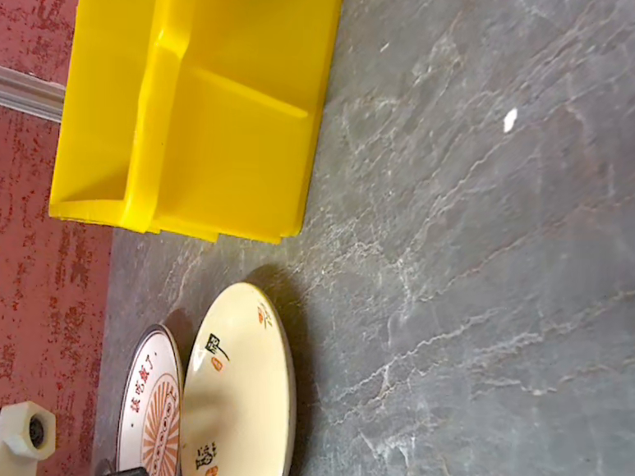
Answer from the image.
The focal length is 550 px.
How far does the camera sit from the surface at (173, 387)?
17.7 in.
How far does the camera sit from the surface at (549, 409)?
6.5 in.
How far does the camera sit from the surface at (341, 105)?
12.2 in.
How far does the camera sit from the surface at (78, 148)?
22.4 in.
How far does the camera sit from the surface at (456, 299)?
8.3 in.
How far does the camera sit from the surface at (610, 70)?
6.9 in.
